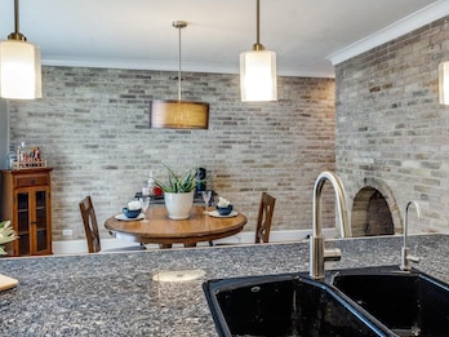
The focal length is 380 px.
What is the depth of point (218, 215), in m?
3.499
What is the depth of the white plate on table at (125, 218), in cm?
328.5
